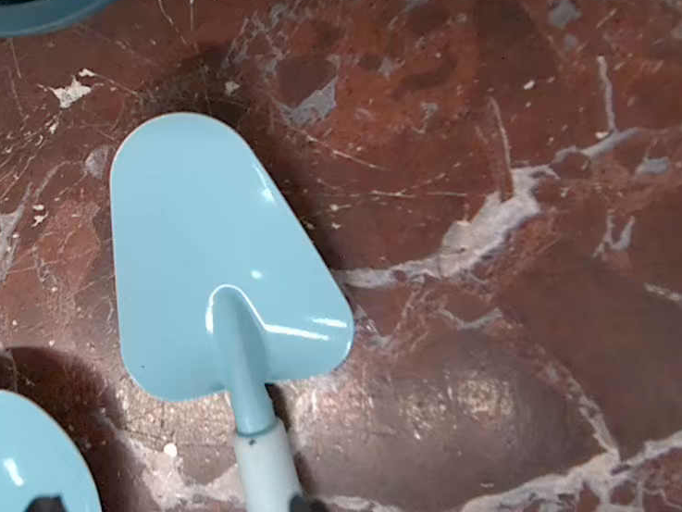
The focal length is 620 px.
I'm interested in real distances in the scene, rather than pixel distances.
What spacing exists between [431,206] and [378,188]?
16 mm

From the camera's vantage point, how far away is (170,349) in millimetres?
204

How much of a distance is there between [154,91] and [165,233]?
0.140 feet

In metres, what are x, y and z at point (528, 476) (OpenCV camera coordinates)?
(0.055, 0.063, 0.231)

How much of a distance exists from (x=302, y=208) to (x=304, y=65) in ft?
0.137

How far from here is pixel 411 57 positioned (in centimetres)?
19.0

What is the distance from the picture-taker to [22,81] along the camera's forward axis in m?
0.182

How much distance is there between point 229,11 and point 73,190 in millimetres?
75

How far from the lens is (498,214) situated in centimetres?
20.5

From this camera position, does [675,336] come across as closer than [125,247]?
No

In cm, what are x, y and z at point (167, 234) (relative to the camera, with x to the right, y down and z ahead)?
(-5.3, -0.6, 18.5)

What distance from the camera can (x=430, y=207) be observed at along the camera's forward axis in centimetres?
20.3

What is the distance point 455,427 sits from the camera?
0.225m

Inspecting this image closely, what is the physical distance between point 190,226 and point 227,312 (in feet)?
0.102

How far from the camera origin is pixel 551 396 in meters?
0.223

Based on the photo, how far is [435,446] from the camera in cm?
22.6

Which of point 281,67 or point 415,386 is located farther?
point 415,386

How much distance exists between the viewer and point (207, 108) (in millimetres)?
190

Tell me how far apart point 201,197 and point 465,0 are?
0.301 ft

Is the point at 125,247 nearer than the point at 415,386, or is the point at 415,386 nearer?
the point at 125,247

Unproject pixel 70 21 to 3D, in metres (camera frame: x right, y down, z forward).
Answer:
(-0.056, -0.045, 0.117)

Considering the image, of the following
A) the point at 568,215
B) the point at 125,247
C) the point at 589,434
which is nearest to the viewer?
the point at 125,247

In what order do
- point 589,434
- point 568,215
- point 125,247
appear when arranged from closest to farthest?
point 125,247, point 568,215, point 589,434
